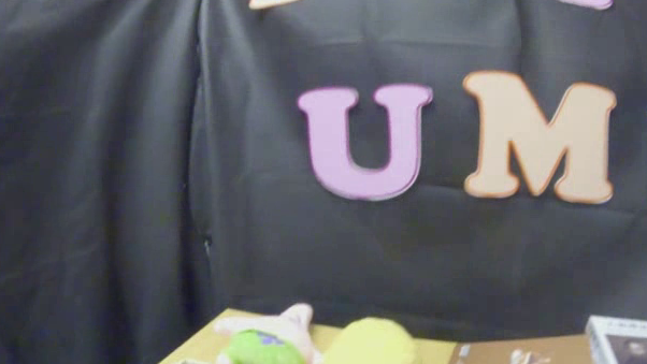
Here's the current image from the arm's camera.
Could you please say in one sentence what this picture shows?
It shows a dark cloth backdrop with large colourful letters on it, above some soft toy-like items and a box-like object along the bottom edge.
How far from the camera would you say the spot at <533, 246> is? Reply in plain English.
The spot at <533, 246> sits about 69.3cm away.
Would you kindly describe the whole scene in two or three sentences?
A black, slightly creased cloth hangs across the background, with a purple letter U and an orange-tan letter M on it and parts of other shapes cut off at the top. Along the bottom are a pink and green plush-looking item and a rounded yellow one, in front of a tan surface. A brown surface and part of a white and dark box-like object are visible at the lower right.
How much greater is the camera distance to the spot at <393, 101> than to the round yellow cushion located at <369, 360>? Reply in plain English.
33.9cm, approximately.
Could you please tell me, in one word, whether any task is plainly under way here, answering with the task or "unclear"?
Unclear
